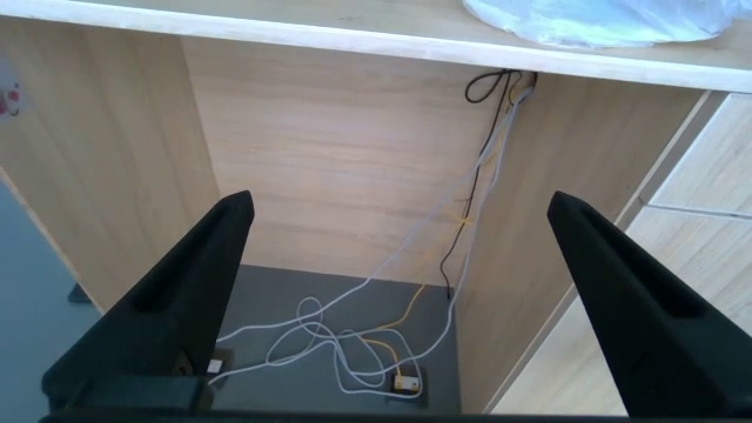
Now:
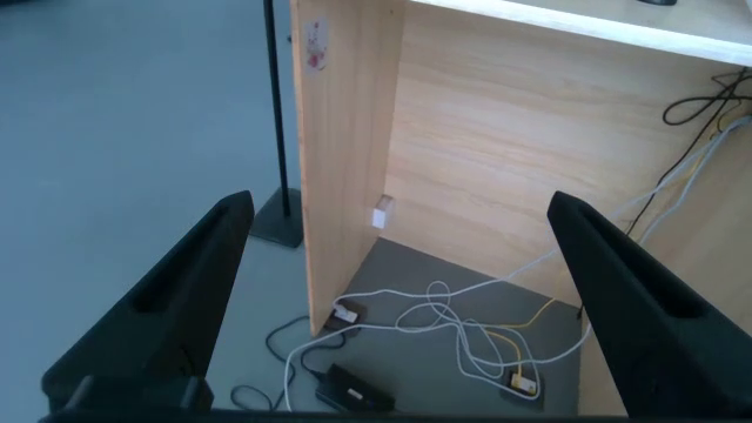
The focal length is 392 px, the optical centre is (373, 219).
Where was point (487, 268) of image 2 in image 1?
[353, 270]
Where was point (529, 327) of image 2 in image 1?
[405, 321]
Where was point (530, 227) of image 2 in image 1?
[384, 222]
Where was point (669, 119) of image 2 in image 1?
[471, 97]
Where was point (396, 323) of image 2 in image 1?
[267, 359]
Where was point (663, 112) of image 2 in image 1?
[464, 91]
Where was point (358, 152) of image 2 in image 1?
[157, 188]
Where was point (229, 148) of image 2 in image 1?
hidden
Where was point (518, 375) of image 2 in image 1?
[399, 376]
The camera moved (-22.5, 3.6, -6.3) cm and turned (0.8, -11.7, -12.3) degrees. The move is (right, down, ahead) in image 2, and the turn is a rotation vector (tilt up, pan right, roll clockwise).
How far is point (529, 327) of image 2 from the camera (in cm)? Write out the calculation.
Same point in image 1: (405, 321)
Lens distortion: small
With the camera's turn undone = (405, 321) rotated by (-0.8, 11.7, 12.3) degrees = (463, 344)
Parallax in x = 463 − 529 = -66 px
Pixels from centre = 463 − 373 = 90 px
Depth = (focal length × move right − pixels from centre × move ahead) ÷ parallax = (392 × (-22.5) − 90 × (-6.3)) ÷ (-66) = (-8820 − (-567)) ÷ (-66) = -8253 ÷ (-66) = 125.0 cm
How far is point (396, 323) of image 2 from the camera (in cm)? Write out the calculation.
Same point in image 1: (267, 359)
Lens distortion: small
With the camera's turn undone = (267, 359) rotated by (-0.8, 11.7, 12.3) degrees = (322, 343)
Parallax in x = 322 − 396 = -74 px
Pixels from centre = 322 − 373 = -51 px
Depth = (focal length × move right − pixels from centre × move ahead) ÷ parallax = (392 × (-22.5) − (-51) × (-6.3)) ÷ (-74) = (-8820 − 321.3) ÷ (-74) = -9141.3 ÷ (-74) = 123.5 cm
